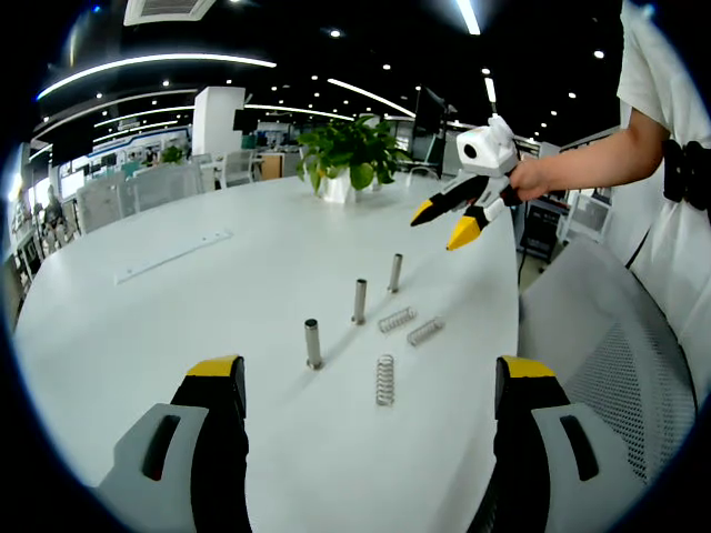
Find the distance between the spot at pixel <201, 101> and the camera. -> 362.2 centimetres
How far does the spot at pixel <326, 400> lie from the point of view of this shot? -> 18.1 centimetres
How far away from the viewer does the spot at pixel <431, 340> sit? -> 26.0 centimetres
